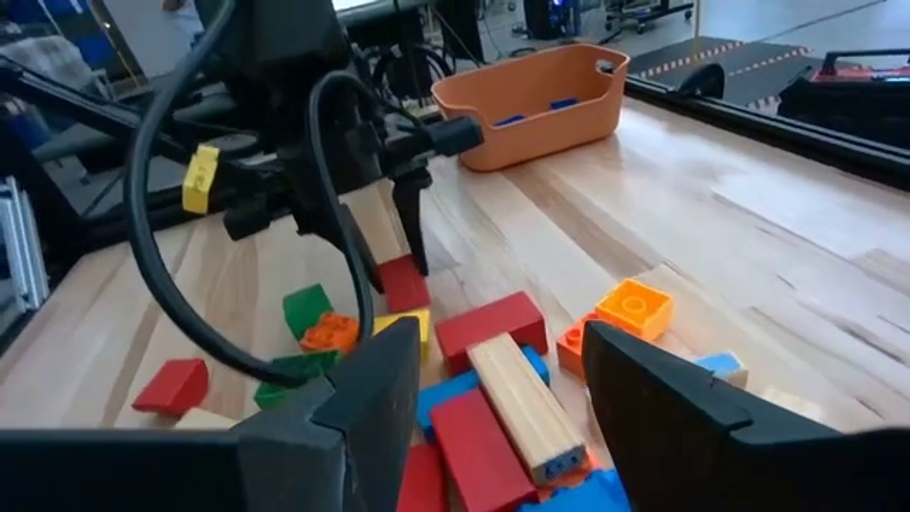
Q1. Would the horizontal pixel coordinate of the centre be smaller than that of the orange studded block seen at (636, 306)? Return JSON.
A1. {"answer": "yes"}

Q2. Starting at the orange studded block seen at (636, 306) in the picture, which direction, right or left, leads horizontally to the green block seen at (307, 303)? Return JSON.
A2. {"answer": "left"}

Q3. In an image editor, if I drag the gripper horizontally until it overlaps the green block seen at (307, 303), which direction, right or left, do I drag? Return JSON.
A3. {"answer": "left"}

Q4. Zoomed in at the bottom of this image and scrolling up, which of the blue block seen at (447, 390) or the orange studded block seen at (636, 306) comes into view first? Return JSON.
A4. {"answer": "the blue block"}

